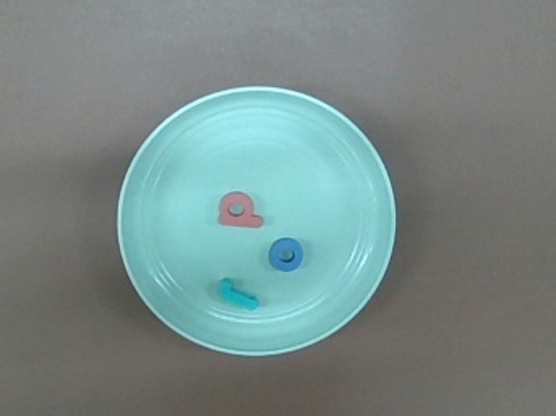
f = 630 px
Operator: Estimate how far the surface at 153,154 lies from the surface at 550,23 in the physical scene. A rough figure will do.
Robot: 29 centimeters
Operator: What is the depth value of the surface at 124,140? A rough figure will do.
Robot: 45 centimeters
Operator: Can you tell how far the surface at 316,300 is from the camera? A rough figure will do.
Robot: 48 centimeters
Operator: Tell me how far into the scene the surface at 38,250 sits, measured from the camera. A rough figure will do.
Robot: 46 centimeters
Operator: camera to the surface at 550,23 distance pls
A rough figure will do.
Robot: 46 centimeters
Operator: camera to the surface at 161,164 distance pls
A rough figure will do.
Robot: 44 centimeters
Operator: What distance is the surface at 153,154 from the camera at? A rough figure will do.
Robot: 44 centimeters
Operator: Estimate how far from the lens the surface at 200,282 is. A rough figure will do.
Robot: 47 centimeters
